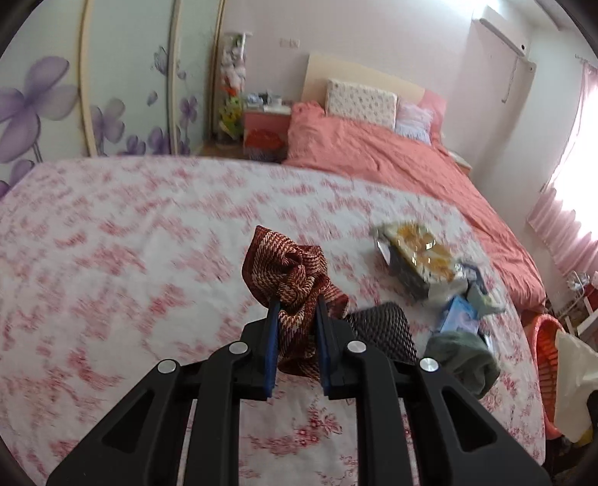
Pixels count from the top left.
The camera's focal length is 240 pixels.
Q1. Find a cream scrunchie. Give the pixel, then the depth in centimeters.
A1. I can't find the cream scrunchie in this picture.

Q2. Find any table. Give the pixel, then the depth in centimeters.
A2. 108,263, 21cm

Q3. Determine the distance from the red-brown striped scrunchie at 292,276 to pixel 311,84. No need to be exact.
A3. As the crow flies, the red-brown striped scrunchie at 292,276 to pixel 311,84 is 227cm.

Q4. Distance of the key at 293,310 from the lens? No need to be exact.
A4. I don't see a key.

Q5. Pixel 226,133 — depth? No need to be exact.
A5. From the lens, pixel 226,133 is about 209cm away.

